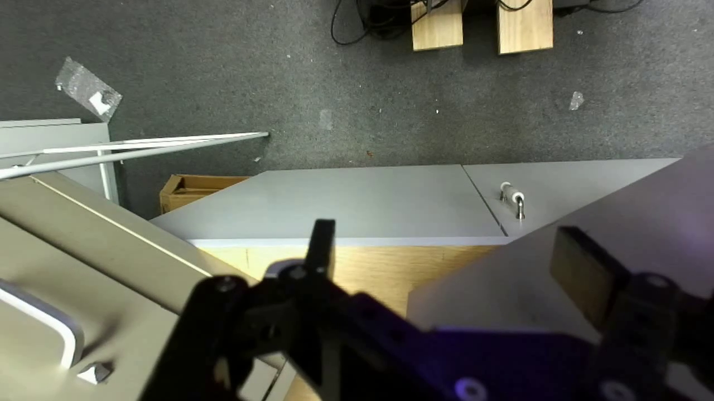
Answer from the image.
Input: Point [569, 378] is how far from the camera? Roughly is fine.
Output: I'd say 8 cm.
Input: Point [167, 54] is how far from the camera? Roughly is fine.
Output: I'd say 111 cm.
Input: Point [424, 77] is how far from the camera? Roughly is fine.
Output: I'd say 98 cm.
